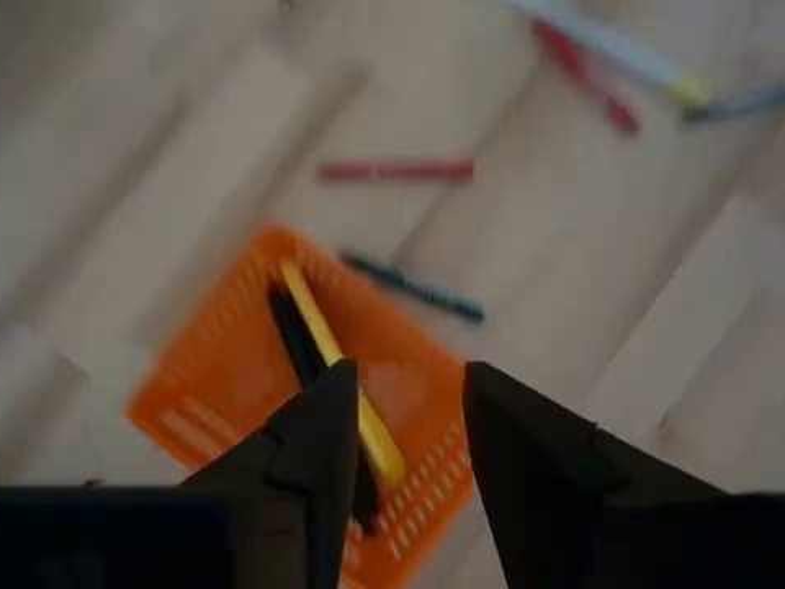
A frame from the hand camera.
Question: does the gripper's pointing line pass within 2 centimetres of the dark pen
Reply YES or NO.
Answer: NO

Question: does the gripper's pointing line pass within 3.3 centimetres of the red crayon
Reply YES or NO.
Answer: YES

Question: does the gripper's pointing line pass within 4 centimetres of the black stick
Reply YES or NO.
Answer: NO

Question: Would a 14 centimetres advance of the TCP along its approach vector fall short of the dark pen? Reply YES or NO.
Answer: YES

